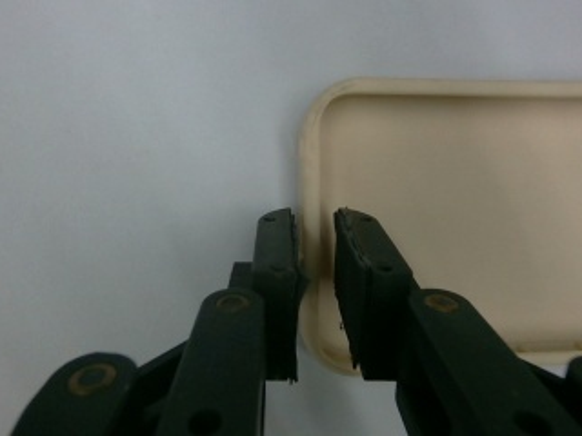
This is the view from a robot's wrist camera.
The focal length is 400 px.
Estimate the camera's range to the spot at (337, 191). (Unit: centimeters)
11.4 centimeters

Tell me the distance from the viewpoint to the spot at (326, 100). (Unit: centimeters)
10.5 centimeters

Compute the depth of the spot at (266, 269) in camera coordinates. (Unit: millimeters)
69 millimeters

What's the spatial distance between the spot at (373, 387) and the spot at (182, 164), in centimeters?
8.9 centimeters

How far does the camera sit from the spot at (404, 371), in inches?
2.6 inches

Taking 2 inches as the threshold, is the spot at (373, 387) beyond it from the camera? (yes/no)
Yes

